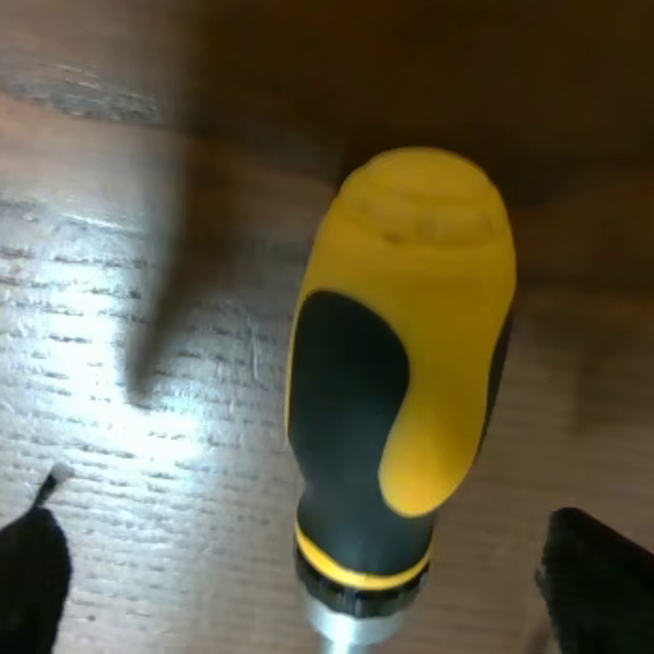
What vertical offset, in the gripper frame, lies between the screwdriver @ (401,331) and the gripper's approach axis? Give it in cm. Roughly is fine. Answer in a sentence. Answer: Measured in the wrist cam image, the screwdriver's vertical distance from the end effector's aim line is 4 centimetres up.
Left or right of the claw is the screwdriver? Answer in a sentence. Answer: In this image, the screwdriver sits on the gripper's right.
